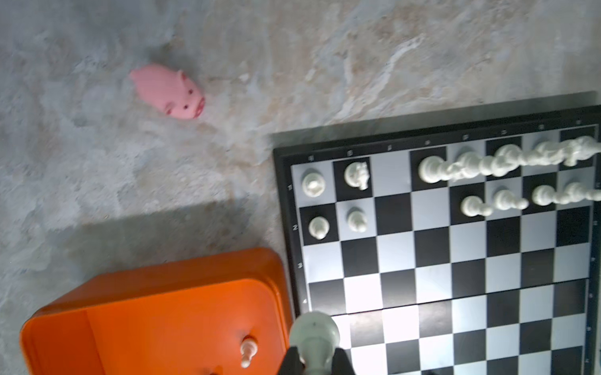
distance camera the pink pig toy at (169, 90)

It's 20.5 centimeters away.

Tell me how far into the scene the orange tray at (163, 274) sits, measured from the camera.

I'd say 21.6 centimeters.

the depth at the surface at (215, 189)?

23.9 centimeters from the camera.

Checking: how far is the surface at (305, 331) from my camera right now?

About 9.8 centimeters.

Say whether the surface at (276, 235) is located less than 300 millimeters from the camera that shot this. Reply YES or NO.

YES.

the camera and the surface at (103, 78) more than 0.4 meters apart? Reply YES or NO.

NO.

